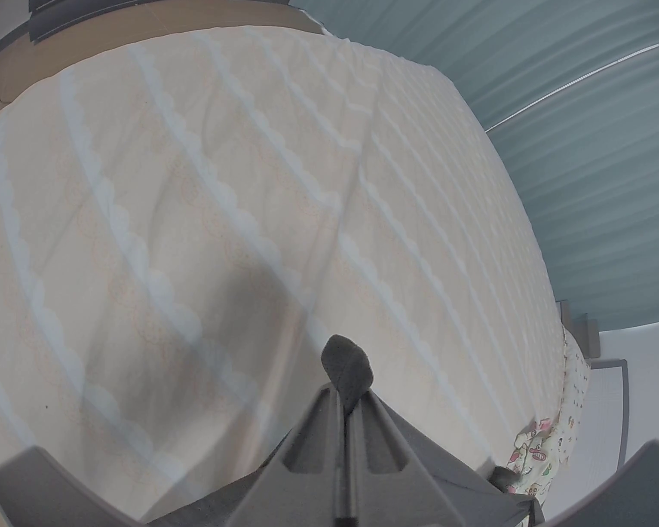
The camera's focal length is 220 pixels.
> ok so point [173, 228] and point [387, 242], which one is further away from the camera in this shot
point [387, 242]
> Camera distance of point [166, 293]? (Unit: mm) Roughly is fine.
125
> Estimate the distance from the camera to point [315, 266]. (Unit: mm) Roughly is fine.
183
> Depth to point [185, 420], please. (Unit: mm) Roughly is fine.
108
> distance from camera to point [501, 339]? (Unit: mm) Roughly is fine.
347
> What's the as-the-crow-flies distance from point [387, 242] to point [301, 252]? (Unit: mm) Roughly is fine.
101
> Give me the range from the camera to point [301, 252]. (Unit: mm) Roughly is fine.
180
> Length of the straight line joining point [315, 266] and point [185, 420]? (Unit: mm) Roughly is fine.
145
